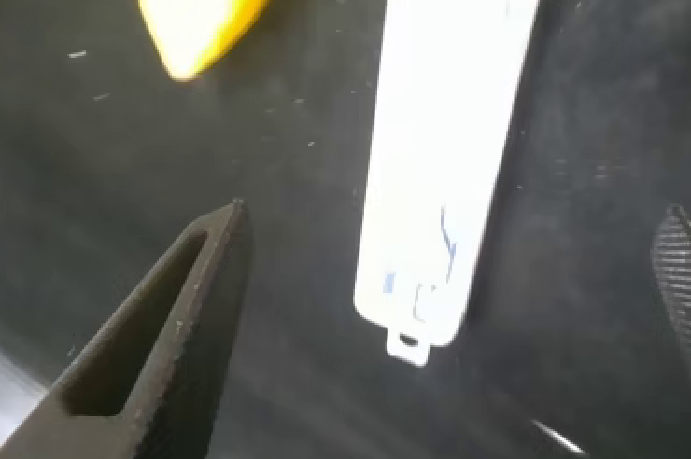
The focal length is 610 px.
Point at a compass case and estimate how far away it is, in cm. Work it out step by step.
Pixel: (449, 122)
Endpoints: (373, 127), (505, 143)
Apparent size = sqrt((505 - 373)^2 + (143 - 127)^2) = 133 px
Physical size ≈ 3.9 cm
Depth = focal length * physical size / apparent size = 610 * 3.9 / 133 = 17.9 cm
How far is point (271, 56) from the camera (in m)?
0.189
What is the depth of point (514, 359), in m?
0.200
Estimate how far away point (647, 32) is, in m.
0.142
